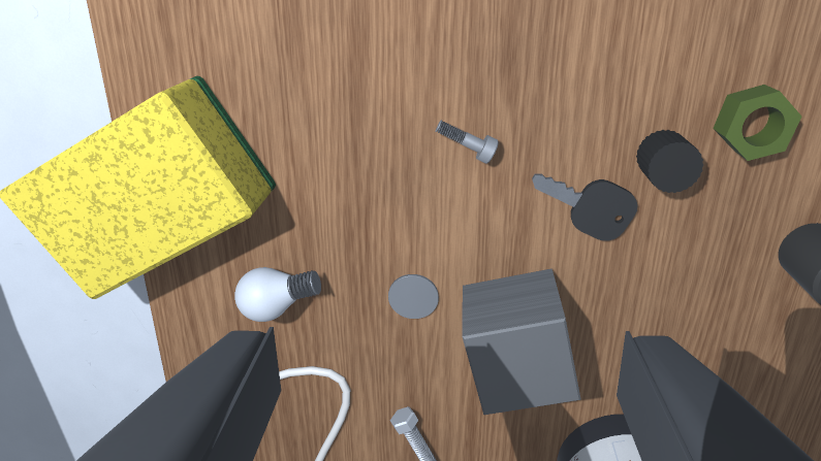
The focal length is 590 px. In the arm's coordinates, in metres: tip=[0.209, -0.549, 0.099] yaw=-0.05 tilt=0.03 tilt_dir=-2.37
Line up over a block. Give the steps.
Block: pixel (518, 342)
Going straight down, the gripper lands at: (458, 138)
Gap right in the picture: about 0.028 m
Gap up in the picture: about -0.076 m
Picture right, in the arm's axes = (cos(yaw), sin(yaw)) = (cos(-0.05), sin(-0.05)) = (0.999, -0.050)
Picture up, in the arm's axes = (-sin(yaw), cos(yaw)) = (0.050, 0.999)
Move = gap right * picture right + gap up * picture up = 0.028 * (0.999, -0.050) + (-0.076) * (0.050, 0.999) = (0.024, -0.077) m
Target = tip + move = (0.209, -0.549) + (0.024, -0.077) = (0.233, -0.626) m
Distance to move = sqrt(0.024^2 + (-0.077)^2) = 0.081 m
Lined up before moving (within 0.02 m)? 0.081 >= 0.02, so no
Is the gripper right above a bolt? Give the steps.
Bolt: pixel (470, 141)
Going straight down, the gripper lands at: (458, 138)
Gap right in the picture: about 0.006 m
Gap up in the picture: about 0.001 m
Picture right, in the arm's axes = (cos(yaw), sin(yaw)) = (cos(-0.05), sin(-0.05)) = (0.999, -0.050)
Picture up, in the arm's axes = (-sin(yaw), cos(yaw)) = (0.050, 0.999)
Move = gap right * picture right + gap up * picture up = 0.006 * (0.999, -0.050) + 0.001 * (0.050, 0.999) = (0.006, 0.001) m
Target = tip + move = (0.209, -0.549) + (0.006, 0.001) = (0.215, -0.548) m
Distance to move = sqrt(0.006^2 + 0.001^2) = 0.006 m
Lined up (within 0.02 m)? 0.006 < 0.02, so yes
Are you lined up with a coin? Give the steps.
Coin: pixel (413, 296)
Going straight down, the gripper lands at: (458, 138)
Gap right in the picture: about -0.020 m
Gap up in the picture: about -0.080 m
Picture right, in the arm's axes = (cos(yaw), sin(yaw)) = (cos(-0.05), sin(-0.05)) = (0.999, -0.050)
Picture up, in the arm's axes = (-sin(yaw), cos(yaw)) = (0.050, 0.999)
Move = gap right * picture right + gap up * picture up = -0.020 * (0.999, -0.050) + (-0.080) * (0.050, 0.999) = (-0.024, -0.079) m
Target = tip + move = (0.209, -0.549) + (-0.024, -0.079) = (0.185, -0.628) m
Distance to move = sqrt((-0.024)^2 + (-0.079)^2) = 0.083 m
Lined up (within 0.02 m)? 0.083 >= 0.02, so no
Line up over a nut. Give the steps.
Nut: pixel (772, 129)
Going straight down, the gripper lands at: (458, 138)
Gap right in the picture: about 0.131 m
Gap up in the picture: about 0.008 m
Picture right, in the arm's axes = (cos(yaw), sin(yaw)) = (cos(-0.05), sin(-0.05)) = (0.999, -0.050)
Picture up, in the arm's axes = (-sin(yaw), cos(yaw)) = (0.050, 0.999)
Move = gap right * picture right + gap up * picture up = 0.131 * (0.999, -0.050) + 0.008 * (0.050, 0.999) = (0.131, 0.001) m
Target = tip + move = (0.209, -0.549) + (0.131, 0.001) = (0.340, -0.548) m
Distance to move = sqrt(0.131^2 + 0.001^2) = 0.131 m
Lined up before moving (within 0.02 m)? 0.131 >= 0.02, so no
